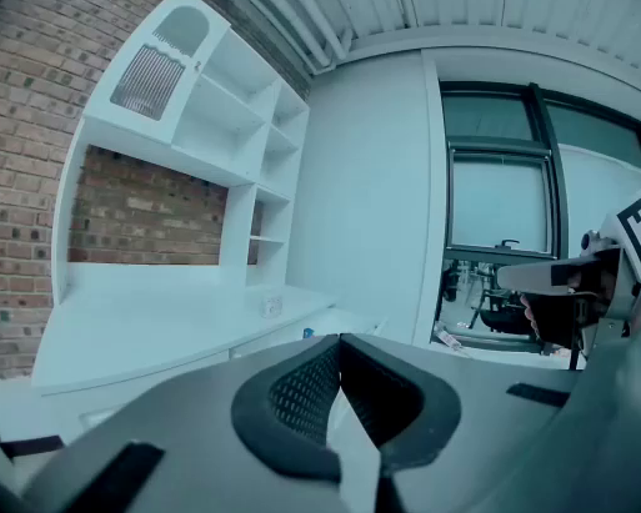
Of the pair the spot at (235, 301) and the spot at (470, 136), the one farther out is the spot at (470, 136).
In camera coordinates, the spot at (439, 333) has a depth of 112 cm.
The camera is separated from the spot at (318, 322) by 84 cm.
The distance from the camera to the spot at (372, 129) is 111 cm.
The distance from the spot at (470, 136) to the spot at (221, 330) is 186 cm.
